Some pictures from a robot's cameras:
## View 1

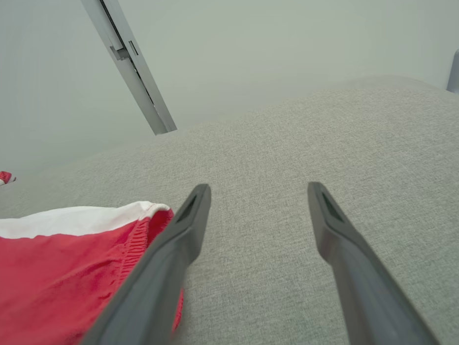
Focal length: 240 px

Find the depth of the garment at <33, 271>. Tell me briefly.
Its depth is about 22.6 cm.
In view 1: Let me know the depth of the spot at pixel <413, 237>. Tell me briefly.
Depth: 17.0 cm.
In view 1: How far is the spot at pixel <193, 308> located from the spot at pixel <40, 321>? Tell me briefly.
My estimate is 11.7 cm.
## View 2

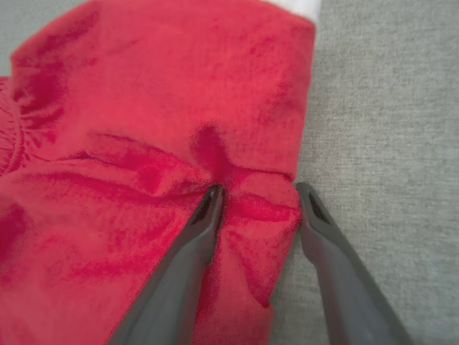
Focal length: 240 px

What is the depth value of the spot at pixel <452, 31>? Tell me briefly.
It's about 9.1 cm away.
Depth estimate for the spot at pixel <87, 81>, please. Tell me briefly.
That's 12.3 cm.
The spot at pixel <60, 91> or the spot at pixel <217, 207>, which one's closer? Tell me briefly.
The spot at pixel <217, 207> is closer.
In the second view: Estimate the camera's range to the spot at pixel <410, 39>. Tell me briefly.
9.6 cm, roughly.
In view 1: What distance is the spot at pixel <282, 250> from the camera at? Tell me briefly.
Approximately 19.3 cm.
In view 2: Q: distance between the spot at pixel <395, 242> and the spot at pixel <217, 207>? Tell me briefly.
Around 6.6 cm, point to point.
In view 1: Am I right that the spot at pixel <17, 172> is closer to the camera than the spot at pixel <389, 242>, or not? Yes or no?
no
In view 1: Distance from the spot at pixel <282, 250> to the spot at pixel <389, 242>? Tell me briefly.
Roughly 8.1 cm.
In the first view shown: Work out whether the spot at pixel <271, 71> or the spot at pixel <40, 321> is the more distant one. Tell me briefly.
Farther: the spot at pixel <271, 71>
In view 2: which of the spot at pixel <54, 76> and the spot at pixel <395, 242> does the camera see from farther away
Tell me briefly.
The spot at pixel <54, 76>, I'd say.
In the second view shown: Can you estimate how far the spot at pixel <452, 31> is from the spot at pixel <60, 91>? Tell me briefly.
Roughly 18.4 cm in a straight line.
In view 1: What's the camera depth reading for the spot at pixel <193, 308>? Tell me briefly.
Depth: 18.0 cm.
